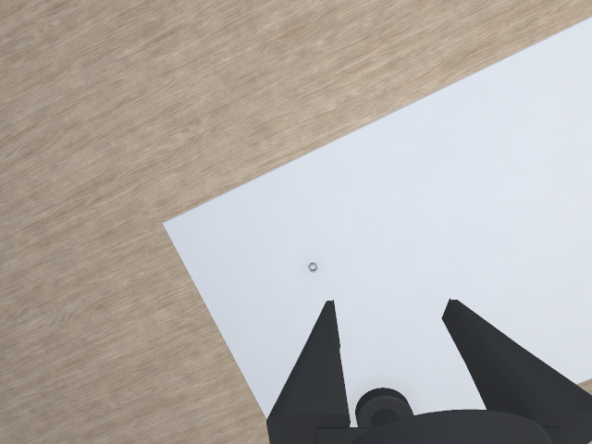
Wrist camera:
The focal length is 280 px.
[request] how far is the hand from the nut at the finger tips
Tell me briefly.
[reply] 26.9 cm in a straight line.
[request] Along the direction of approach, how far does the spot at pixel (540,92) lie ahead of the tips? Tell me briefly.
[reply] Close to 31.5 cm.
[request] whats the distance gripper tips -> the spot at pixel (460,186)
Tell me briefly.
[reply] 32.5 cm in a straight line.
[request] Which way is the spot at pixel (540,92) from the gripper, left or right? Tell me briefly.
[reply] From what I can see, right.
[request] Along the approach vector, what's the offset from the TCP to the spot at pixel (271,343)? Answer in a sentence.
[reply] The spot at pixel (271,343) is 16.6 cm ahead.
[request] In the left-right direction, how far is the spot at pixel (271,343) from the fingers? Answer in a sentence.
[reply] My estimate is 9.2 cm left.
